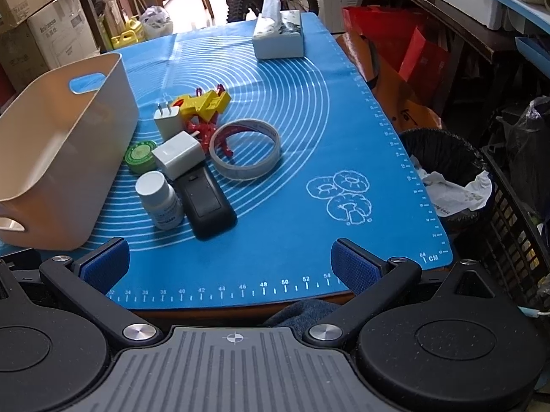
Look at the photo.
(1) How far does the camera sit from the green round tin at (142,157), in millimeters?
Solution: Roughly 408 millimeters.
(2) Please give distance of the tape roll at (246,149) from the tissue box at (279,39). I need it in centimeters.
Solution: Estimated: 24.9 centimeters.
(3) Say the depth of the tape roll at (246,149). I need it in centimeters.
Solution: Maybe 40.7 centimeters.
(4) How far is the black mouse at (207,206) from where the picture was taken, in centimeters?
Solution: The depth is 32.7 centimeters.
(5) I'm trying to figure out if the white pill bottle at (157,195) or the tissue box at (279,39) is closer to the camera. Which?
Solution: Looks like the white pill bottle.
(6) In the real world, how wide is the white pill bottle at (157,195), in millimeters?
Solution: 37 millimeters, roughly.
